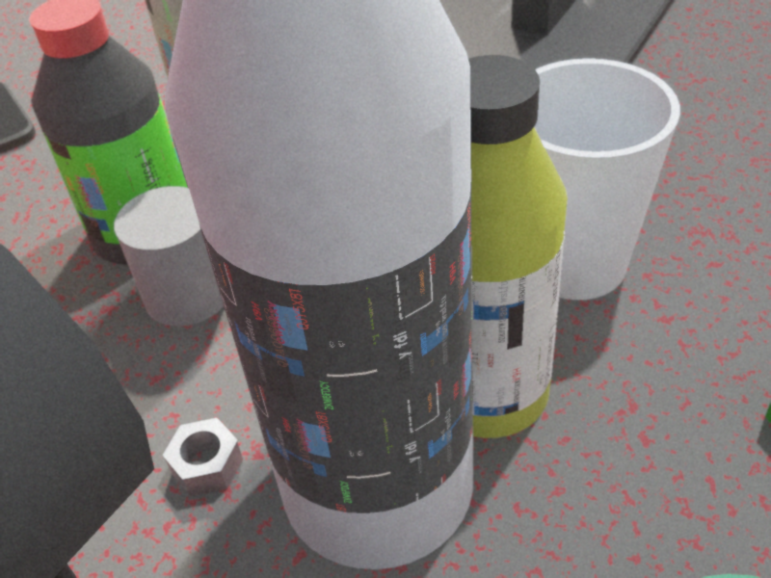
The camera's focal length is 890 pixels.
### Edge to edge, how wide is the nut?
0.028m.

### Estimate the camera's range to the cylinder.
0.390m.

